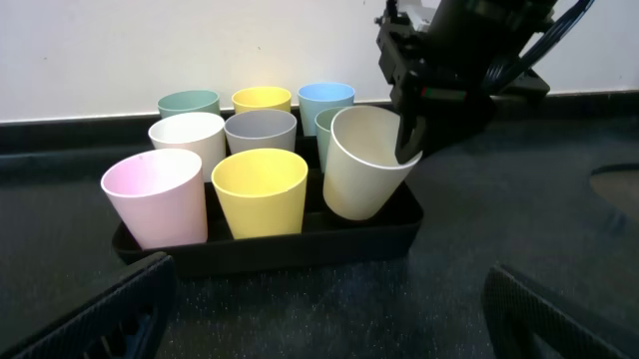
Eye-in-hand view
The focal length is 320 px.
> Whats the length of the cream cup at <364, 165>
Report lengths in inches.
3.9 inches.
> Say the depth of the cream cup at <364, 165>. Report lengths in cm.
24.1 centimetres.
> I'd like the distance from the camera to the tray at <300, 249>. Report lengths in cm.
26.9 centimetres.
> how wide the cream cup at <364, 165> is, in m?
0.069 metres.
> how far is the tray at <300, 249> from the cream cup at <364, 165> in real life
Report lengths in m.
0.090 metres.
